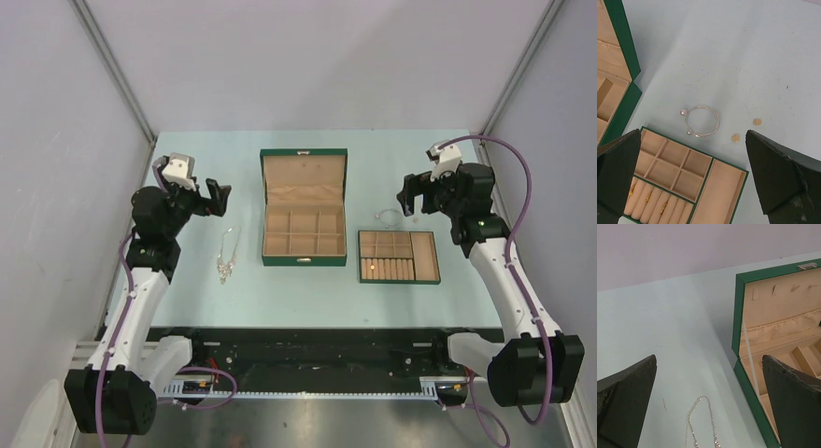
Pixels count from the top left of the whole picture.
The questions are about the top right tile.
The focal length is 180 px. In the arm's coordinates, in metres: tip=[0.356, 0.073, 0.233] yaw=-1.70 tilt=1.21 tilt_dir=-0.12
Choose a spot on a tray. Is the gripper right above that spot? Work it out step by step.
Tray: pixel (683, 172)
Where the gripper would land: (697, 157)
Gap right in the picture: about -0.027 m
Gap up in the picture: about -0.029 m
Picture right, in the arm's axes = (cos(yaw), sin(yaw)) = (cos(-1.70), sin(-1.70)) = (-0.129, -0.992)
Picture up, in the arm's axes = (-sin(yaw), cos(yaw)) = (0.992, -0.129)
Move = gap right * picture right + gap up * picture up = -0.027 * (-0.129, -0.992) + (-0.029) * (0.992, -0.129) = (-0.025, 0.031) m
Goal = tip + move = (0.356, 0.073) + (-0.025, 0.031) = (0.331, 0.104) m
Distance to move = sqrt((-0.025)^2 + 0.031^2) = 0.040 m
Lined up (within 0.02 m)? 0.040 >= 0.02, so no
